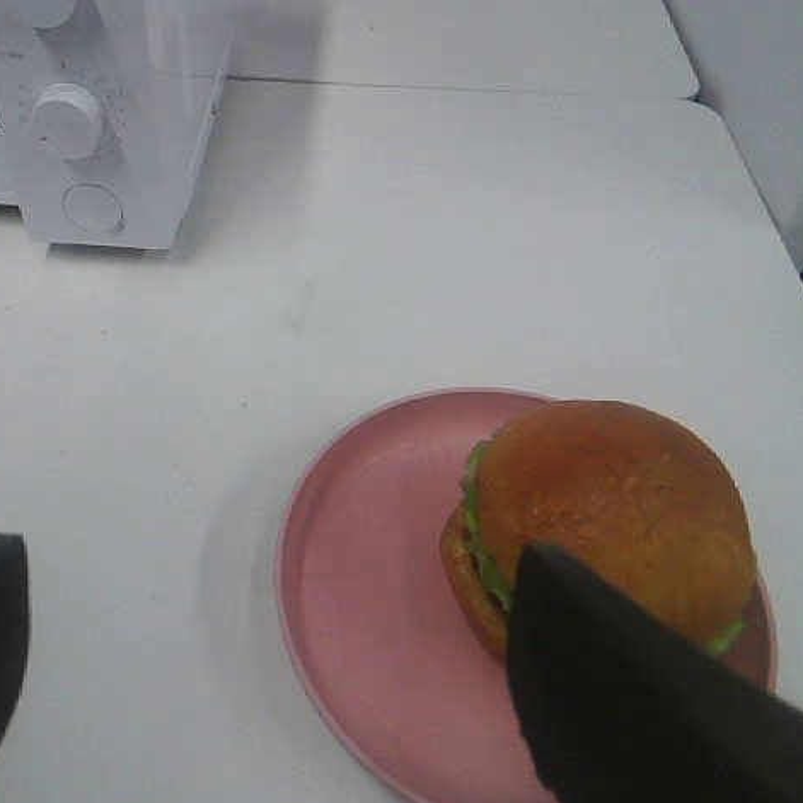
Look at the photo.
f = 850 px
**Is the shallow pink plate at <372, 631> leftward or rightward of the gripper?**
right

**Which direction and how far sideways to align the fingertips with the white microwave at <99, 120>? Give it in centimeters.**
left 8.7 cm

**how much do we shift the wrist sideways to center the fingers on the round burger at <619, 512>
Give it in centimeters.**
right 12.0 cm

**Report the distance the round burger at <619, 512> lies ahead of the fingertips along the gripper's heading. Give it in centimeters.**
around 15.3 cm

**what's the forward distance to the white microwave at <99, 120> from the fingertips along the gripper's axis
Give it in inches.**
around 14.8 in

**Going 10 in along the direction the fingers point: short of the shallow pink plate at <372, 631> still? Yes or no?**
no

